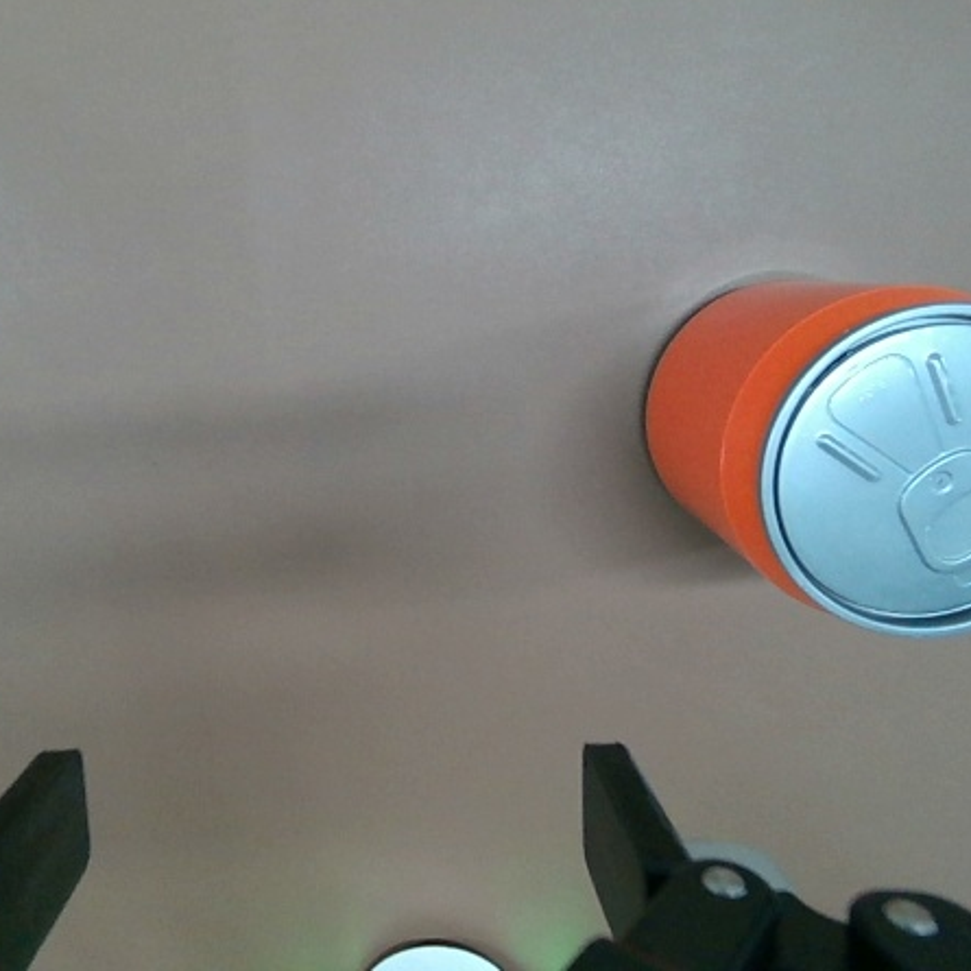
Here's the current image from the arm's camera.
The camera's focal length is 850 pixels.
fingertip offset to the can seen at (878, 437): right: 24.8 centimetres; up: 3.8 centimetres; forward: 24.5 centimetres
